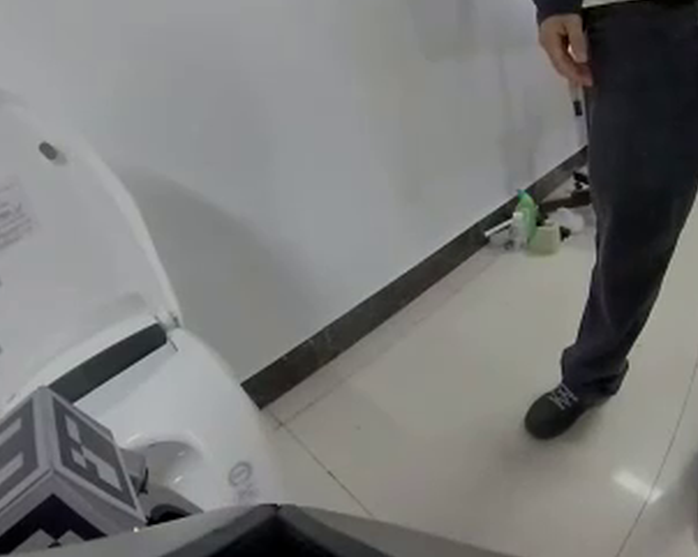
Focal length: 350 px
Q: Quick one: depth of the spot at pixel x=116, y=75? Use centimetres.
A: Its depth is about 62.9 centimetres.
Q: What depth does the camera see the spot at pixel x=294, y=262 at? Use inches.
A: It's 40.2 inches away.
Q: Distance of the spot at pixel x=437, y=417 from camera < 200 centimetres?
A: yes
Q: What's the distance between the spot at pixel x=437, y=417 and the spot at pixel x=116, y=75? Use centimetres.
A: That's roughly 111.4 centimetres.
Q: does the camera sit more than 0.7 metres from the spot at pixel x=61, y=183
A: no
